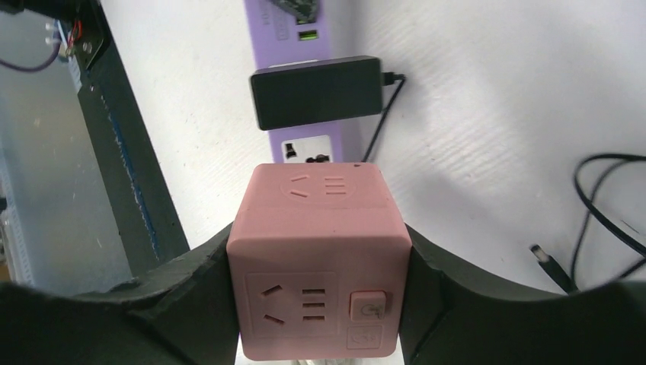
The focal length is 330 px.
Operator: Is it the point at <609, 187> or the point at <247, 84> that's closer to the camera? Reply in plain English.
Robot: The point at <609, 187> is nearer.
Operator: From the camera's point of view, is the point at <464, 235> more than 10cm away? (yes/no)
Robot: Yes
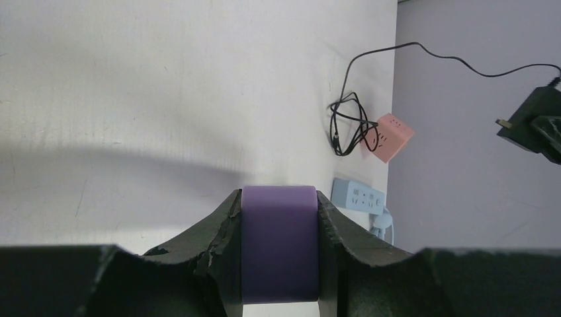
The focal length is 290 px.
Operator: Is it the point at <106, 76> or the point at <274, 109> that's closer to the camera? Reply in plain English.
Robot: The point at <106, 76> is nearer.
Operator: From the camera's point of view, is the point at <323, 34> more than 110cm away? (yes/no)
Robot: No
